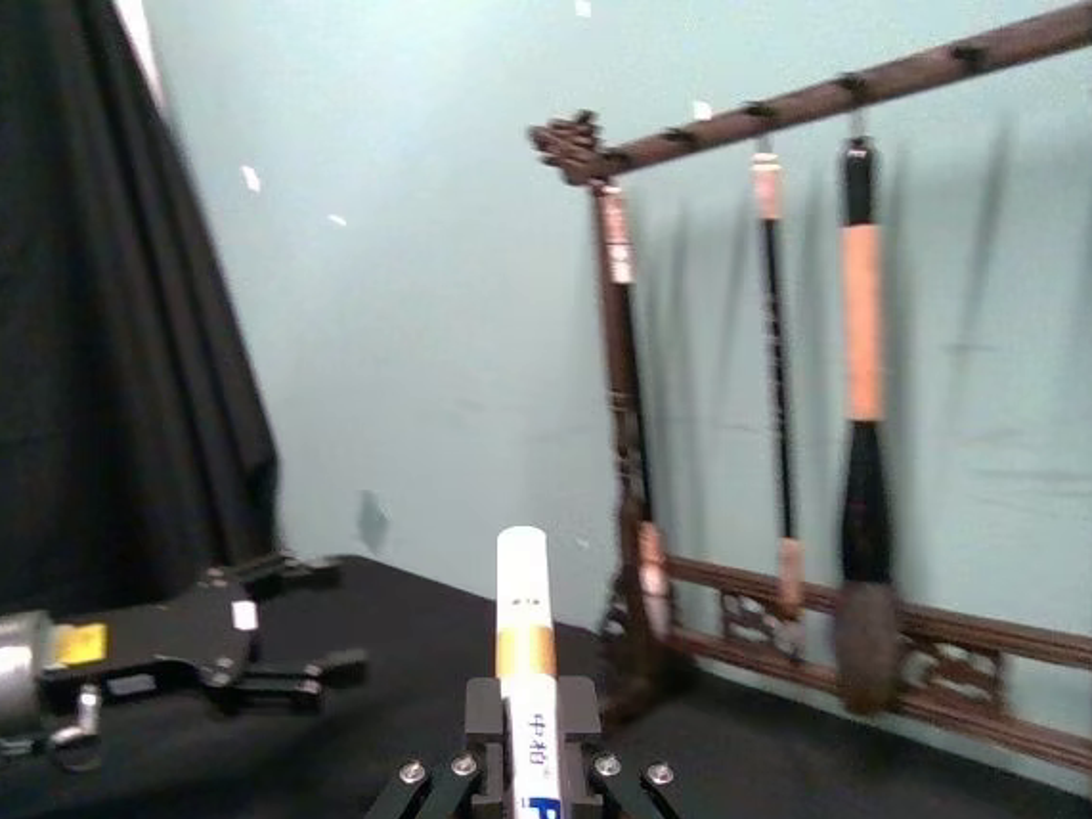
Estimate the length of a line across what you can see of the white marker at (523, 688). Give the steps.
Real span ≈ 1.1 cm
Endpoints: (502, 690), (556, 687)
Span in the image = sqrt((556 - 502)^2 + (690 - 687)^2) = 54 px
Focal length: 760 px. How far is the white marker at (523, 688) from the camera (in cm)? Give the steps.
Depth = focal length * real span / span in the image = 760 * 1.1 / 54 = 15.5 cm
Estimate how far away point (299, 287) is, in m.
0.87
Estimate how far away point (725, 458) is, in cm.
47.2
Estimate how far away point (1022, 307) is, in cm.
33.0
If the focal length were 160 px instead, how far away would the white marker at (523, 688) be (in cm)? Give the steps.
Depth = focal length * real span / span in the image = 160 * 1.1 / 54 = 3.3 cm
